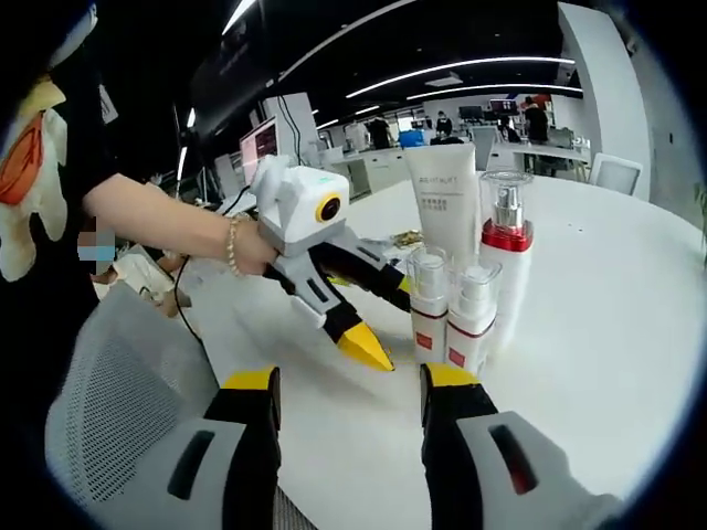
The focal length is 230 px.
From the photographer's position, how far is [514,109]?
304.7cm

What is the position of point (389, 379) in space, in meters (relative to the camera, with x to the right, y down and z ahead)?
(0.038, 0.110, 0.205)

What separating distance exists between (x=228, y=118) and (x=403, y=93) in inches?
216.05

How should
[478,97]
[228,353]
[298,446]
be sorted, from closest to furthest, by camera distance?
1. [298,446]
2. [228,353]
3. [478,97]

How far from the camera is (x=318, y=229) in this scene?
0.652 ft

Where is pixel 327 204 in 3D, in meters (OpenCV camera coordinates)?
(-0.018, -0.049, 0.184)

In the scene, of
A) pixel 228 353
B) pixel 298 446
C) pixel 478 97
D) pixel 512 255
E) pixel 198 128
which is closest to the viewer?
pixel 512 255

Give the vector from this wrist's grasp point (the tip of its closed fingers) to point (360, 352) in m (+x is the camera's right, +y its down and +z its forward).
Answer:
(-0.003, 0.011, 0.043)

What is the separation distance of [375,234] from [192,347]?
0.430 m

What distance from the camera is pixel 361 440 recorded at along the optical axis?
0.155 meters

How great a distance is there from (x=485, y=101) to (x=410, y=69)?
1.844 meters

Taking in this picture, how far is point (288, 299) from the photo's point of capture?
37.3 cm

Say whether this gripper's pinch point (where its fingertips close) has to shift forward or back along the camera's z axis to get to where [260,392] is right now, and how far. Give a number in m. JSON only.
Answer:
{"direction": "back", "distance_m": 0.046}

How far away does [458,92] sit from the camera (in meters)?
3.930

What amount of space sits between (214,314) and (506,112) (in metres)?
5.527

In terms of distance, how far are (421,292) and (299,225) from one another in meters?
0.105

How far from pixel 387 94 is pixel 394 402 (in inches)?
237.55

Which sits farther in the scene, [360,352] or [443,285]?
[360,352]

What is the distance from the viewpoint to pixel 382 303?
1.013 feet

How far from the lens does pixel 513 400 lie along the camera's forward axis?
0.140 metres

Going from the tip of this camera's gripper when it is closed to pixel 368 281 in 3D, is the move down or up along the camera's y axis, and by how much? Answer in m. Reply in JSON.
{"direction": "up", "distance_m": 0.040}

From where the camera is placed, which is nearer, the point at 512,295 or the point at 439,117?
the point at 512,295

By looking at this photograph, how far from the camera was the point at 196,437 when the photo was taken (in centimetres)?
4.6

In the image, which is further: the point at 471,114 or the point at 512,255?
the point at 471,114

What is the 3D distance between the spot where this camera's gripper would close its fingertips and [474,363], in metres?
0.082

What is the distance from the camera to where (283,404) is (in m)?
0.202

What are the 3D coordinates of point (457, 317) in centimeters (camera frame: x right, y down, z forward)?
(6.8, 3.3, 13.4)
